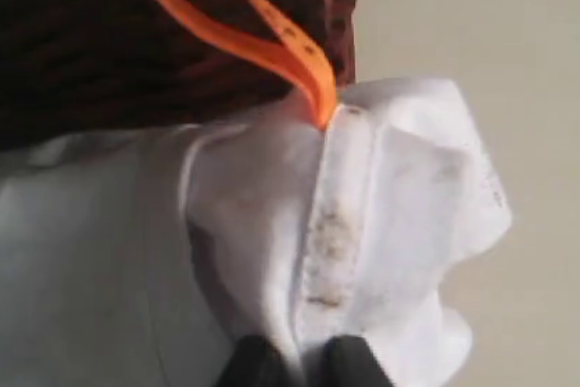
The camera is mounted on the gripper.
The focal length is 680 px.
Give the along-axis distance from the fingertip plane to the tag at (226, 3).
8.2 centimeters
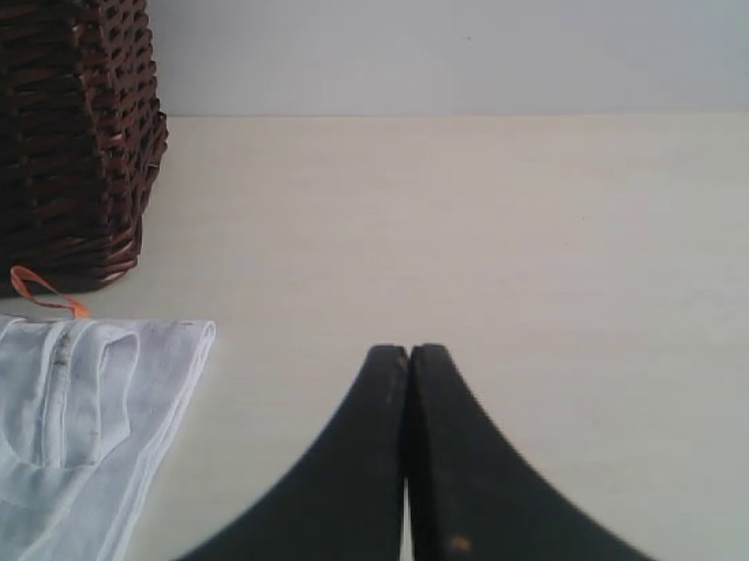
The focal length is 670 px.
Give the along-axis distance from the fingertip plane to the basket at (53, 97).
27.0 centimeters
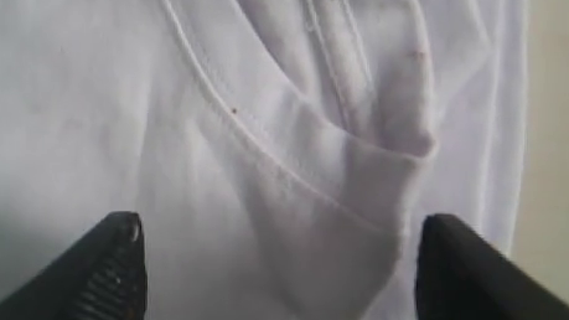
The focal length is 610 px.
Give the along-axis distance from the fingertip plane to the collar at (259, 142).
4.3 centimeters
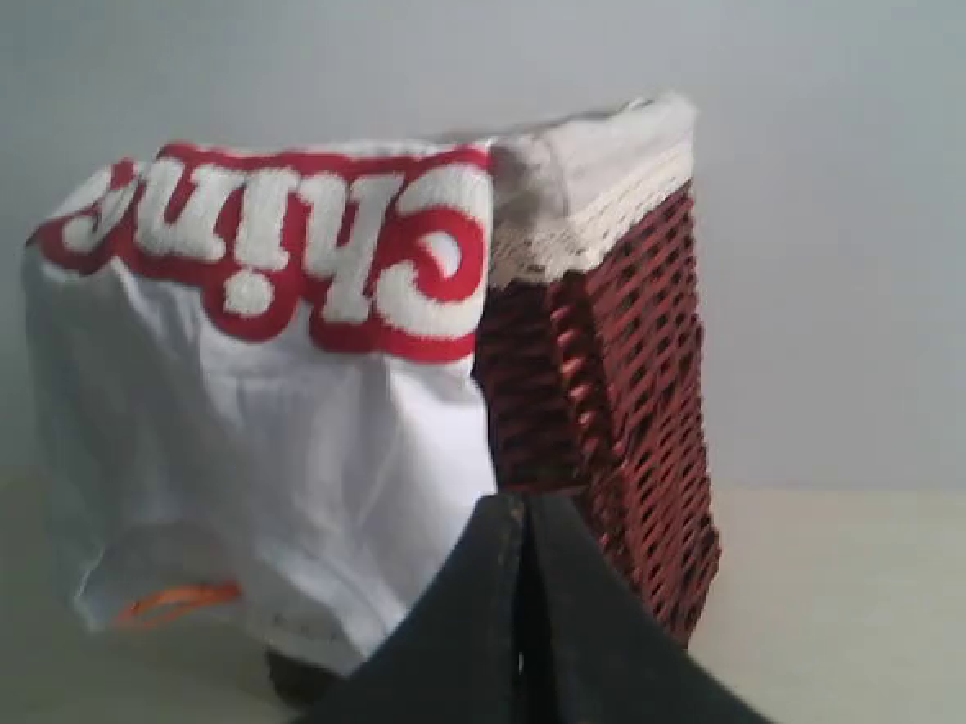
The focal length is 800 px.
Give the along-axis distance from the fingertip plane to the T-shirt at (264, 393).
19.7 centimeters
